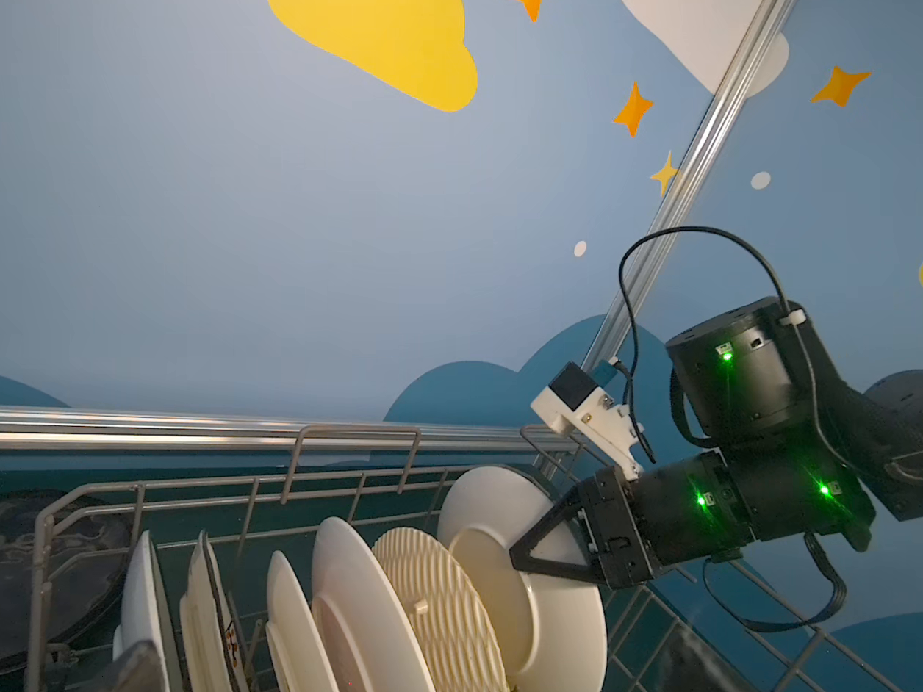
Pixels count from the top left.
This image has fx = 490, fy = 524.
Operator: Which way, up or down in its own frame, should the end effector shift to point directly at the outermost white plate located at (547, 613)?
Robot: Down.
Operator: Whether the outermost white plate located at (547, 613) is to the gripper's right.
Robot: yes
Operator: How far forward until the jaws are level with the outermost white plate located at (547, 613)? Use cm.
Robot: Approximately 18.1 cm.
